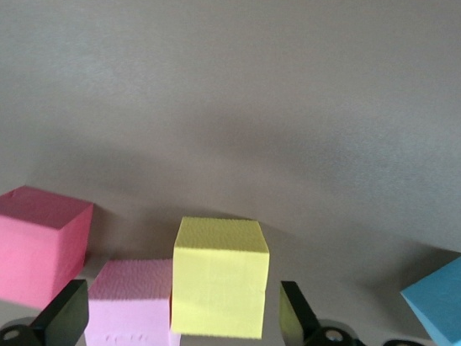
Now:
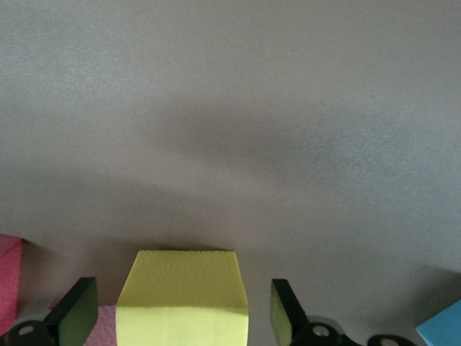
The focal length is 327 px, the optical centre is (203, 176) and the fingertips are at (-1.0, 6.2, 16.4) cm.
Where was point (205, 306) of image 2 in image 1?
[238, 250]
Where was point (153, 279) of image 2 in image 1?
[197, 234]
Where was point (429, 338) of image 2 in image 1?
[411, 298]
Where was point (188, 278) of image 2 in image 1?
[223, 235]
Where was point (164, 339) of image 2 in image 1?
[207, 274]
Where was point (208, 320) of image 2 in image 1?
[239, 262]
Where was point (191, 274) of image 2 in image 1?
[225, 233]
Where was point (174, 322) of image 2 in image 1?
[215, 261]
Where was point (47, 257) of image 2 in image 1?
[111, 218]
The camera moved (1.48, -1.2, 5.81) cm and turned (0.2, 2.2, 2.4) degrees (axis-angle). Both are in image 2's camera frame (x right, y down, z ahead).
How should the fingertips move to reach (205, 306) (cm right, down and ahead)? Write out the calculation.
Same point in image 1: (238, 250)
Lens distortion: small
Without the rotation = (238, 250) rotated by (-0.2, -2.2, -2.4) degrees = (228, 250)
Disparity in y = 250 - 306 = -56 px
Pixels from centre = 250 - 176 = 74 px
Depth = (focal length * move down - pixels from centre * move ahead) / disparity = (327 * (-1.2) - 74 * 5.81) / (-56) = (-392.4 - 429.94) / (-56) = -822.34 / (-56) = 14.7 cm
Right of the camera = (x - centre x) * depth / focal length = (205 - 203) * 14.7 / 327 = 0.1 cm
Down from the camera = (y - centre y) * depth / focal length = (306 - 176) * 14.7 / 327 = 5.8 cm
Offset = (right, down, depth) - fingertips = (0.1, 5.8, 14.7) - (-1.0, 6.2, 16.4) = (1.1, -0.4, -1.7) cm
Between the fingers? yes
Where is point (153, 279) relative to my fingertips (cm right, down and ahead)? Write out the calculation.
Same point in image 1: (197, 234)
Lens distortion: small
Without the rotation = (197, 234) rotated by (-0.2, -2.2, -2.4) degrees = (187, 236)
Disparity in y = 236 - 279 = -43 px
Pixels from centre = 236 - 176 = 60 px
Depth = (focal length * move down - pixels from centre * move ahead) / disparity = (327 * (-1.2) - 60 * 5.81) / (-43) = (-392.4 - 348.6) / (-43) = -741 / (-43) = 17.2 cm
Right of the camera = (x - centre x) * depth / focal length = (153 - 203) * 17.2 / 327 = -2.6 cm
Down from the camera = (y - centre y) * depth / focal length = (279 - 176) * 17.2 / 327 = 5.4 cm
Offset = (right, down, depth) - fingertips = (-2.6, 5.4, 17.2) - (-1.0, 6.2, 16.4) = (-1.6, -0.8, 0.8) cm
Between the fingers? maybe
